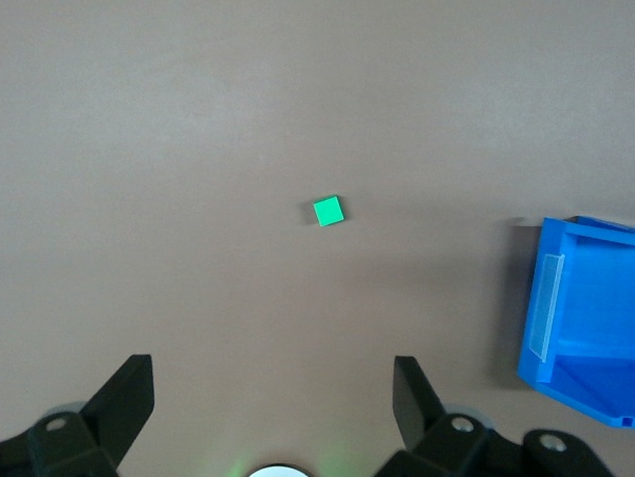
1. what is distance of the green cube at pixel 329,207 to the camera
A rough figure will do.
Estimated at 600 mm.
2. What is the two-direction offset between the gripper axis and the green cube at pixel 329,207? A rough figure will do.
Shift 52 mm to the right and 53 mm up.
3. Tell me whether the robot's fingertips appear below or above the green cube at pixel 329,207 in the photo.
The robot's fingertips appear below the green cube at pixel 329,207 in the photo.
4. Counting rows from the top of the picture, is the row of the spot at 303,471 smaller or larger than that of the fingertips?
The row number is larger for the spot at 303,471.
